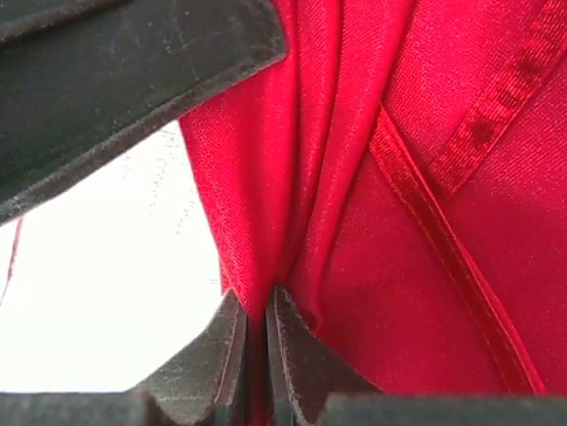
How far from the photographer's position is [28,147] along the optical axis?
87 mm

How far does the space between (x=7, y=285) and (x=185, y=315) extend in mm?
118

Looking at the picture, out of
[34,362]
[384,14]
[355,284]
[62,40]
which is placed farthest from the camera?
[34,362]

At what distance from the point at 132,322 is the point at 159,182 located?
62 mm

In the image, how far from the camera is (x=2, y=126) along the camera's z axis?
0.277 feet

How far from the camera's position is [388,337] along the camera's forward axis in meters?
0.132

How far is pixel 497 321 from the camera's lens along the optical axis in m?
0.117

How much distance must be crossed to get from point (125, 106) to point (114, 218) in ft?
0.333

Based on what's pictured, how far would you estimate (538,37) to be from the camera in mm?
98

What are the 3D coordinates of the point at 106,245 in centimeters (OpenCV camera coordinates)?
(-6.6, 1.2, 19.8)

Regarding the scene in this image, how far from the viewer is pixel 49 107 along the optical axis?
0.089m

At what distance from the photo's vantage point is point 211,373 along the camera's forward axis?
0.281ft

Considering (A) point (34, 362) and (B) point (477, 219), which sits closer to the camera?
(B) point (477, 219)

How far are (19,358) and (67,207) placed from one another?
4.28 inches

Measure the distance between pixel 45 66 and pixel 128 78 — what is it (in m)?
0.014

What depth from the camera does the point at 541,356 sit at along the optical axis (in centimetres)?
11.5

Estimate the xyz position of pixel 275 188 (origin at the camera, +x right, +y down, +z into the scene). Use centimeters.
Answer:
(-0.2, -0.6, 12.5)

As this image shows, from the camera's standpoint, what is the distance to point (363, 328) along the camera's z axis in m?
0.134

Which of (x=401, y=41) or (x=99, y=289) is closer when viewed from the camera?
(x=401, y=41)

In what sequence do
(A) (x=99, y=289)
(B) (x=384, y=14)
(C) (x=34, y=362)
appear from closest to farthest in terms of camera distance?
(B) (x=384, y=14), (A) (x=99, y=289), (C) (x=34, y=362)

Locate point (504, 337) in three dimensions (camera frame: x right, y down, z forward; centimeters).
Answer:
(4.8, 2.7, 11.7)

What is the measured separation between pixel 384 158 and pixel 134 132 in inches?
2.14

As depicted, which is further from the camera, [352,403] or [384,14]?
[384,14]
